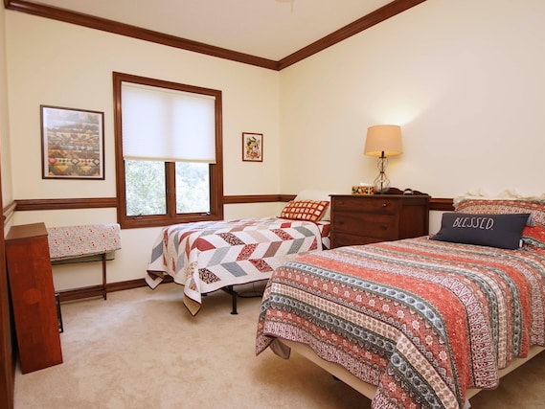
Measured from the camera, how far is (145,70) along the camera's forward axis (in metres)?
3.71

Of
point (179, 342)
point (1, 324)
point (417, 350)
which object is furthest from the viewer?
point (179, 342)

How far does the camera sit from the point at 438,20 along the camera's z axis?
295 cm

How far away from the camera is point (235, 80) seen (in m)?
4.42

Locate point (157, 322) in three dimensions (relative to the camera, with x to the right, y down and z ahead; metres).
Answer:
(-0.98, 1.00, 2.75)

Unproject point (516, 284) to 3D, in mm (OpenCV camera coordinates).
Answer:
(1091, 356, 1514)

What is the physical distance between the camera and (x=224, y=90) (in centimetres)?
433

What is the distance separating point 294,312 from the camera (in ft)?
5.46

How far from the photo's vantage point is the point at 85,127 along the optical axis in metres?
3.37

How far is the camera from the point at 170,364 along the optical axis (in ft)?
6.84

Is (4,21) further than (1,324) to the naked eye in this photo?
Yes

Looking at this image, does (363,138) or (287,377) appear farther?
(363,138)

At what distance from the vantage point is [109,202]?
353cm

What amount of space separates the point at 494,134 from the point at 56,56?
4.07m

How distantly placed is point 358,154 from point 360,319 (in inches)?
106

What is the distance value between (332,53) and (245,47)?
3.66 ft

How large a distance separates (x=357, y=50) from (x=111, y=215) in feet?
10.8

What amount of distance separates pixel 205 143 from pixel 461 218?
2989mm

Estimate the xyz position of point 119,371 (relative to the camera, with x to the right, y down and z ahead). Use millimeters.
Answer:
(-954, 1035, 2000)

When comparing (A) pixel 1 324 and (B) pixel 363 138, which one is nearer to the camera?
(A) pixel 1 324

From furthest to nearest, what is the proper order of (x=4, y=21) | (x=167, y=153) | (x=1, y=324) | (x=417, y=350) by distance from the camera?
(x=167, y=153) → (x=4, y=21) → (x=1, y=324) → (x=417, y=350)

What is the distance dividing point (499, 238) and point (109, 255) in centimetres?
350

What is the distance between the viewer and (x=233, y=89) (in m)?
4.41
